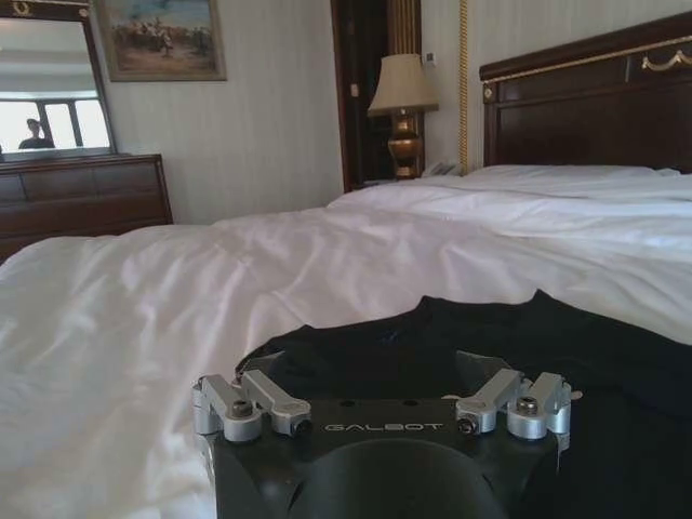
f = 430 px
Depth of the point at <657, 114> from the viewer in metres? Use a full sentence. The camera sees the point at <657, 114> at a depth of 1.60 m.
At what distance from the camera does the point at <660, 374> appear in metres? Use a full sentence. The distance between the lens and the point at <660, 374> is 0.39 m.
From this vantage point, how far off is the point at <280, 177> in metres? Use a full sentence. In camera coordinates, the point at <280, 177> has a depth of 3.64 m.
